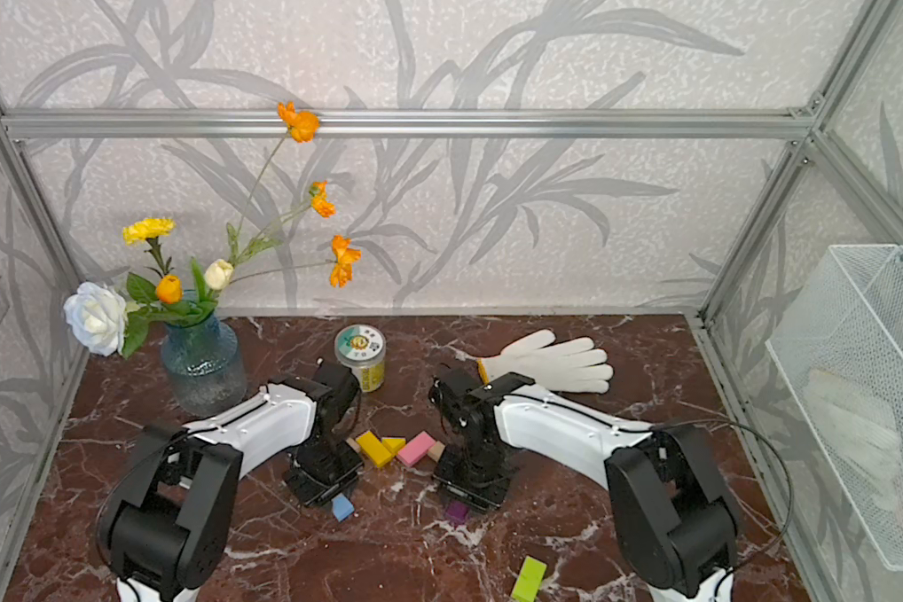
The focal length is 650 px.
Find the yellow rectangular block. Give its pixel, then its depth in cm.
(375, 448), 103.5 cm
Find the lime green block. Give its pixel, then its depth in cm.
(530, 577), 89.7 cm
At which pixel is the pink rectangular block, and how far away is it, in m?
(420, 445), 1.037 m
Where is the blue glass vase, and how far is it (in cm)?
(202, 363), 100.0 cm
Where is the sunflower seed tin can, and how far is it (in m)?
(355, 347), 1.070 m
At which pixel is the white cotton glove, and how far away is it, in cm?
(576, 365), 115.5 cm
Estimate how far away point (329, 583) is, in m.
0.906
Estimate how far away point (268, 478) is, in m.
1.009
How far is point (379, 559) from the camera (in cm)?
92.9
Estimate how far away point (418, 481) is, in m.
1.010
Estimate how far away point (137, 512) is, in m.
0.562
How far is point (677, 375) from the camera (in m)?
1.147
